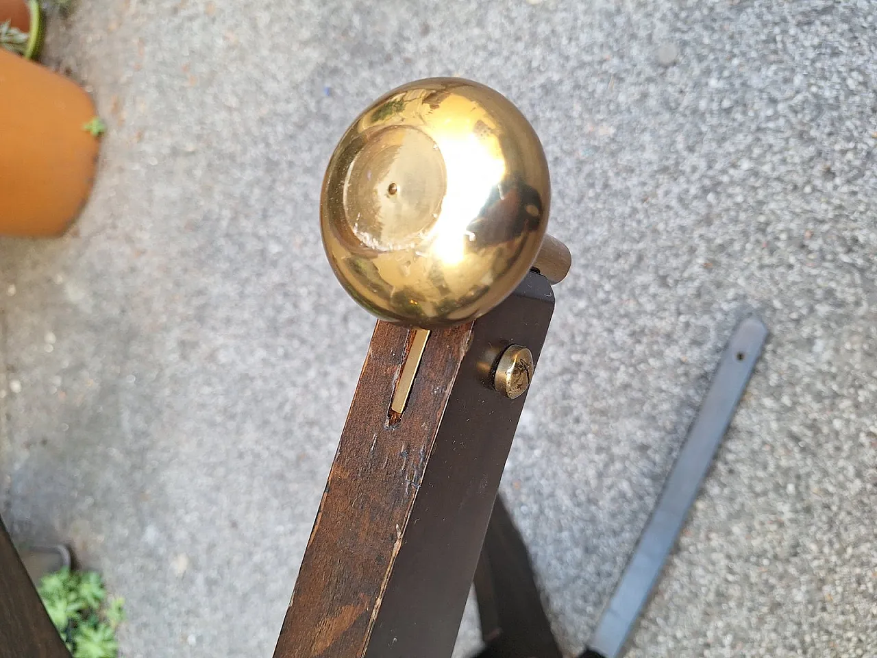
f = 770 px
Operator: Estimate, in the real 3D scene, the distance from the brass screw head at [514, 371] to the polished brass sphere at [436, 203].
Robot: Approximately 0.055 metres.
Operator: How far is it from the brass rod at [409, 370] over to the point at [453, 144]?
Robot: ~0.058 metres
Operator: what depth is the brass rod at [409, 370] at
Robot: It's about 0.188 metres away.
